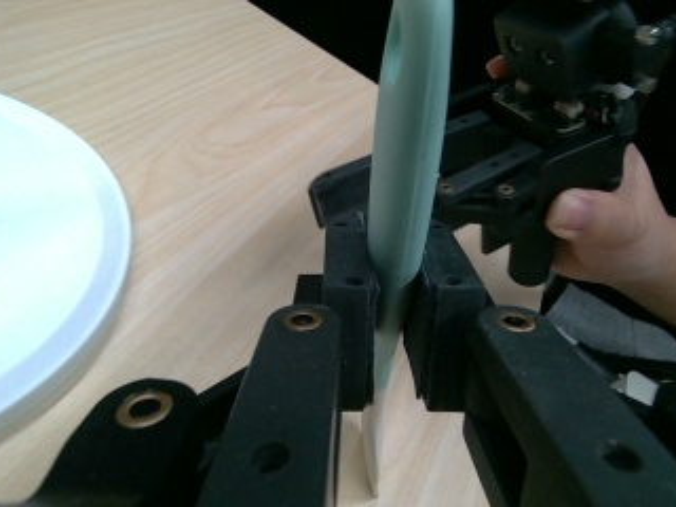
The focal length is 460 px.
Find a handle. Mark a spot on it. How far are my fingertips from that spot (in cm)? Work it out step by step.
Where the fingertips would meet: at (393, 284), depth ≈ 11.4 cm
Handle: at (412, 159), depth ≈ 7.7 cm
Forward = object depth - fingertip depth = 7.7 - 11.4 = -3.7 cm
Right of the fingertips ≈ 0.0 cm
Down from the fingertips ≈ -2.3 cm
Distance = √(forward² + right² + down²) = √((-3.7)² + 0.0² + (-2.3)²) = 4.4 cm
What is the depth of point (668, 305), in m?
0.273
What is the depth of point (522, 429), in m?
0.059
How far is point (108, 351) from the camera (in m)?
0.200
